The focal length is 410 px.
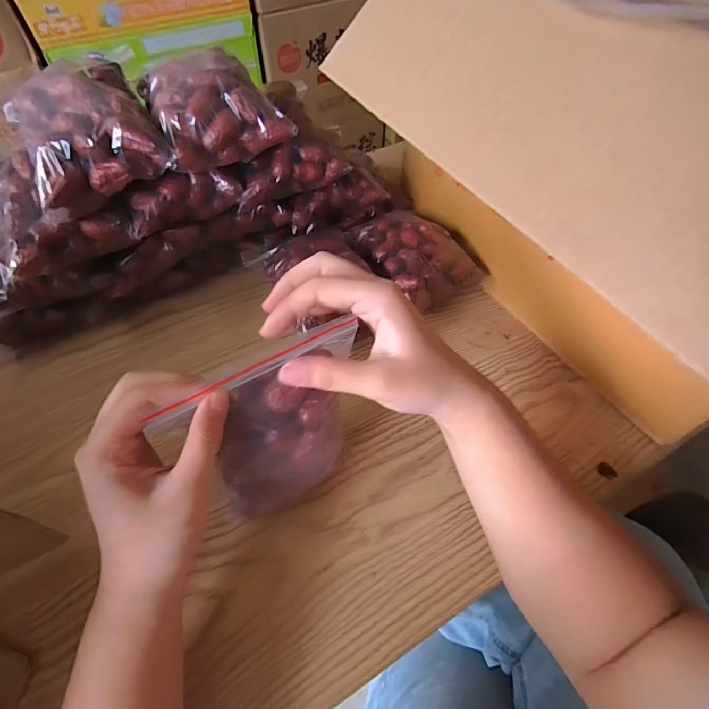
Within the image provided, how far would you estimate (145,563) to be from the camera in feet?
0.70

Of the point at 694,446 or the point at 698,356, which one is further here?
the point at 694,446

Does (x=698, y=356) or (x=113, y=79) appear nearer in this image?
(x=698, y=356)

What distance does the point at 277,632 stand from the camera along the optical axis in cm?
31.2

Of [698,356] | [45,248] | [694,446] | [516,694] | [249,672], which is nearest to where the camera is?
[698,356]

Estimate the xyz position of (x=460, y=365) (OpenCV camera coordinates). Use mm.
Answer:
(65, 7, 252)

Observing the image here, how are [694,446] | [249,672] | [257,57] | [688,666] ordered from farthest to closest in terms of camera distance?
[694,446] → [257,57] → [249,672] → [688,666]

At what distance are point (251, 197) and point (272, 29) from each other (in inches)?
29.80

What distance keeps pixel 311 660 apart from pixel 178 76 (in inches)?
19.09

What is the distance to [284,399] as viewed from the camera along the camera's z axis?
0.26 metres

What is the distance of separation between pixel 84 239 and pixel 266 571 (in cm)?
33.0

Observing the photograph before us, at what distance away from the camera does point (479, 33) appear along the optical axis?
31.1 centimetres

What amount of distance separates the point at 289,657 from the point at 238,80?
0.47 metres

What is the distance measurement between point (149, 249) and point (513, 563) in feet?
1.42

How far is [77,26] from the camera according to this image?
75.3 centimetres

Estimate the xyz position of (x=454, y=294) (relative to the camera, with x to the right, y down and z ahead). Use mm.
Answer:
(112, -68, 461)

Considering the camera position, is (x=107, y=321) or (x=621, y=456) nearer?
(x=621, y=456)

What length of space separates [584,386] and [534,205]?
0.23m

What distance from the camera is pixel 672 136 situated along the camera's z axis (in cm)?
22.7

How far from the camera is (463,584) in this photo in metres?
0.32

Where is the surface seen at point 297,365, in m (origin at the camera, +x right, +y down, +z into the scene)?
(-0.032, 0.006, 0.231)

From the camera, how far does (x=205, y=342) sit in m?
0.46

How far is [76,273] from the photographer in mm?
407
